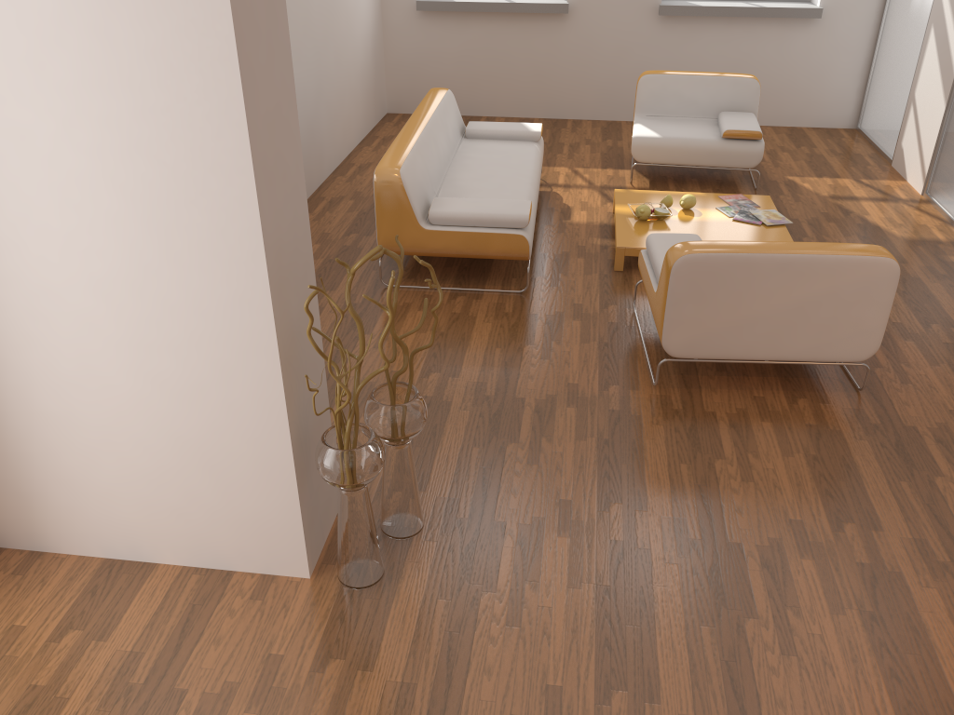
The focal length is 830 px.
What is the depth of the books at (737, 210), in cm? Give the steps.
Edge pixels: (716, 208), (759, 207)
True size ≈ 26.4 cm
Size in the image = √((759 − 716)² + (208 − 207)²) = 43 px
Distance = focal length × true size / size in the image = 830 × 26.4 / 43 = 509.6 cm
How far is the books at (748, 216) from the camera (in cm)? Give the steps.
Edge pixels: (733, 216), (762, 222)
True size ≈ 17.9 cm
Size in the image = √((762 − 733)² + (222 − 216)²) = 30 px
Distance = focal length × true size / size in the image = 830 × 17.9 / 30 = 495.2 cm
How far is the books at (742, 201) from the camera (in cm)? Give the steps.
Edge pixels: (719, 196), (760, 208)
True size ≈ 27.1 cm
Size in the image = √((760 − 719)² + (208 − 196)²) = 43 px
Distance = focal length × true size / size in the image = 830 × 27.1 / 43 = 523.1 cm
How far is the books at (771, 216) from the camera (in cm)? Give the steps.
Edge pixels: (745, 210), (791, 222)
True size ≈ 28.7 cm
Size in the image = √((791 − 745)² + (222 − 210)²) = 48 px
Distance = focal length × true size / size in the image = 830 × 28.7 / 48 = 496.3 cm
